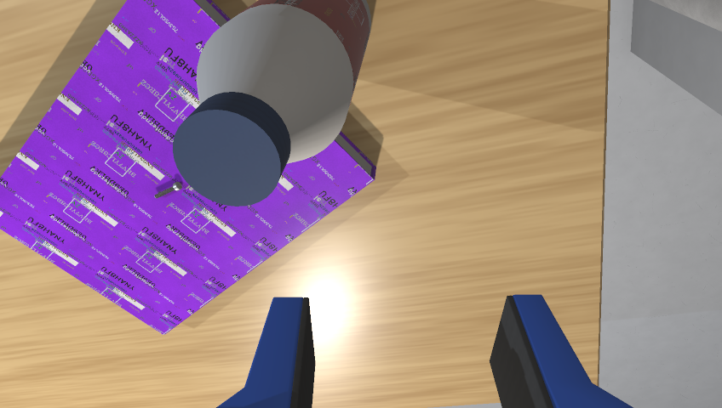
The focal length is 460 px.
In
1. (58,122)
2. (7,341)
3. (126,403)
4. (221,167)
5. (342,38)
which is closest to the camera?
(221,167)

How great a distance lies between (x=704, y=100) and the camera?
2.702 ft

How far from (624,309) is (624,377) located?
377 mm

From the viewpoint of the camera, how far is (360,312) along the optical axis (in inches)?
15.53

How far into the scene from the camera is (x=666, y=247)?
1407 mm

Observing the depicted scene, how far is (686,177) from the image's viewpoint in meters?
1.270

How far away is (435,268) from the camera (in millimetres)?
360

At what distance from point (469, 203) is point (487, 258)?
2.10 inches

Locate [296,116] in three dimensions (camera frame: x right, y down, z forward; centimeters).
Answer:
(-2.0, -2.7, 14.2)

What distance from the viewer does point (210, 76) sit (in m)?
0.145

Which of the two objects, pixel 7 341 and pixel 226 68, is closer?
pixel 226 68

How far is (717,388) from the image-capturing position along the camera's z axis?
1744 mm

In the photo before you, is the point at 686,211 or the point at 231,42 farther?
the point at 686,211

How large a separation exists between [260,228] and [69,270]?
0.565 ft

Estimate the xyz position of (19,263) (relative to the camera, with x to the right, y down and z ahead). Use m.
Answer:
(-0.296, 0.051, 0.398)

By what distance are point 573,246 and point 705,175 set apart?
48.14 inches

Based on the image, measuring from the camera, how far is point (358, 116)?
0.294 meters
